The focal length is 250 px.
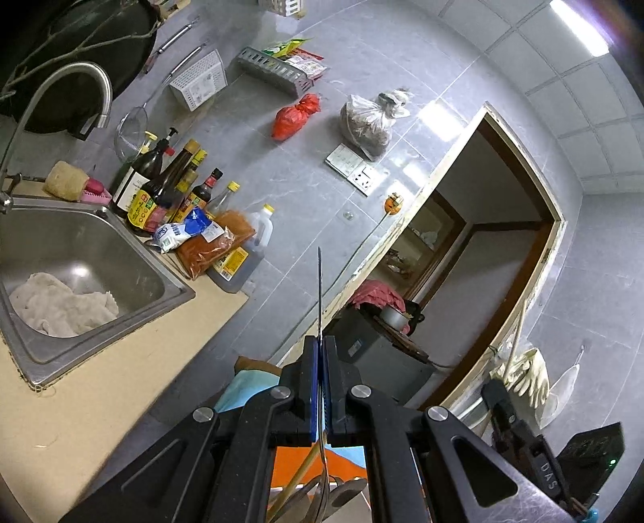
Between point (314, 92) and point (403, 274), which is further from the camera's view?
point (403, 274)

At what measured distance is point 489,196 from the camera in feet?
5.158

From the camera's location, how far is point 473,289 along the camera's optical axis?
1.461m

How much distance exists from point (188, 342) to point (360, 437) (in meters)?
0.354

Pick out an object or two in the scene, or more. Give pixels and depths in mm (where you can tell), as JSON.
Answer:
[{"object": "wooden chopstick", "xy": [291, 483]}, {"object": "curved tap", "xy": [105, 89]}, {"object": "beige counter", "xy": [120, 362], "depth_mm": 204}, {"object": "thin metal utensil", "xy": [319, 290]}, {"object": "steel sink", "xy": [100, 241]}]

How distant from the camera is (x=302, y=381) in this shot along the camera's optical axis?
0.084 metres

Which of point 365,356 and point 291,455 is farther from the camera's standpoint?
point 365,356

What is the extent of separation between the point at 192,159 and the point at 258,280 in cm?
42.5

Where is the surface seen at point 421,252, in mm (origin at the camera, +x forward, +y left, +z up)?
(2133, -951, 254)

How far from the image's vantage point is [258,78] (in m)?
0.607

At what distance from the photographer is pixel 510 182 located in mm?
1230

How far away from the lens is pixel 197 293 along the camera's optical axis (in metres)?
0.502

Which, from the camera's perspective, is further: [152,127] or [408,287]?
[408,287]

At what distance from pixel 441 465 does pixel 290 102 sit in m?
0.875

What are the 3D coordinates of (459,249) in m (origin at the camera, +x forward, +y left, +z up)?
(1.916, -1.237, 0.271)

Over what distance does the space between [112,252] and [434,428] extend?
631 mm

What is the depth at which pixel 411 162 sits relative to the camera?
0.703 m

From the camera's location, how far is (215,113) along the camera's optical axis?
62.9 cm
